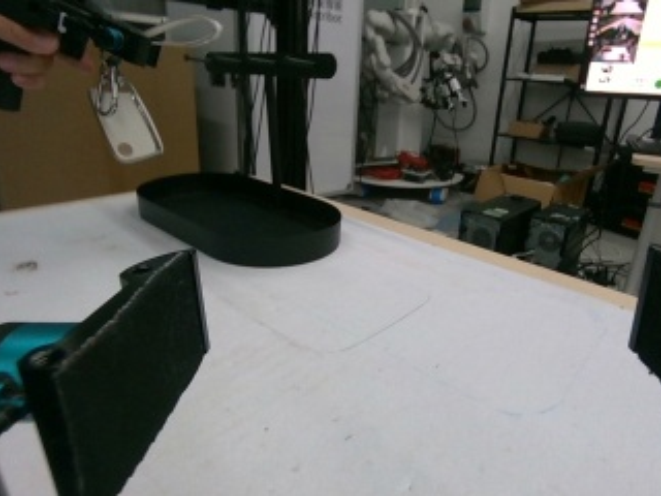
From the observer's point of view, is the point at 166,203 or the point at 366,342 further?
the point at 166,203

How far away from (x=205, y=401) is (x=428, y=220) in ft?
8.492

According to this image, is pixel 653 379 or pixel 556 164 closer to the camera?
pixel 653 379

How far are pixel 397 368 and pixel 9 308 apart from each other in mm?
297

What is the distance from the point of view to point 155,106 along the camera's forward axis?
174.6 cm

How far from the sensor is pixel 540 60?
9.174ft

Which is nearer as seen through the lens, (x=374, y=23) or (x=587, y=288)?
(x=587, y=288)

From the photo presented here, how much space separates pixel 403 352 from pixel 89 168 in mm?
1662

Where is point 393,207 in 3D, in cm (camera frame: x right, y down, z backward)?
(42.6, -26.9, -297.3)

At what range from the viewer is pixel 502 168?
2.758 m

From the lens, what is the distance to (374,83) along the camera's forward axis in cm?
293.2

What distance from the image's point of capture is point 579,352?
0.312 m

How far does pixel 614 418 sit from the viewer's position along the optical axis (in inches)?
9.88

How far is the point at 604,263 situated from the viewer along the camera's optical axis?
191.2 centimetres

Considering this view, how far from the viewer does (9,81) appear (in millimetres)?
389

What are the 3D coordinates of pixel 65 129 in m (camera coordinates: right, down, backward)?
(-0.880, -0.397, -1.570)

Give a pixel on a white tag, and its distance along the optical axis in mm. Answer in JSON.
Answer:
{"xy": [127, 125], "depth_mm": 397}

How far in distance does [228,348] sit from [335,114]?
226.3cm
